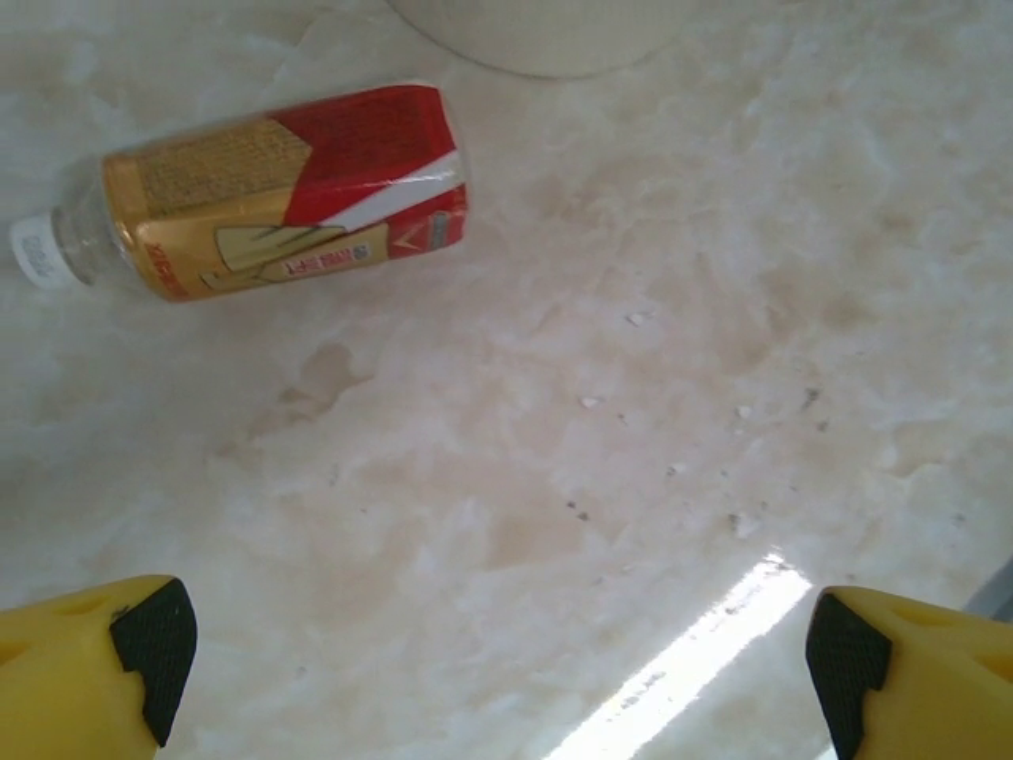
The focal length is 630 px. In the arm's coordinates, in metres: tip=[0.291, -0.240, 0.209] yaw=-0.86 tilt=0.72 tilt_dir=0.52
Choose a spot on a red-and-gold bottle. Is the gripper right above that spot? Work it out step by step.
Red-and-gold bottle: at (269, 214)
Where the gripper would land: (429, 568)
Offset right in the image ~ -0.070 m
Offset up in the image ~ 0.134 m
Image right, in the arm's axes = (cos(yaw), sin(yaw)) = (cos(-0.86), sin(-0.86)) = (0.652, -0.758)
Image up, in the arm's axes = (-sin(yaw), cos(yaw)) = (0.758, 0.652)
Move = offset right * image right + offset up * image up = -0.070 * (0.652, -0.758) + 0.134 * (0.758, 0.652) = (0.056, 0.140) m
Goal = tip + move = (0.291, -0.240) + (0.056, 0.140) = (0.347, -0.100) m
Length of the move = sqrt(0.056**2 + 0.140**2) = 0.151 m
Lined up (within 0.02 m)? 0.151 >= 0.02, so no
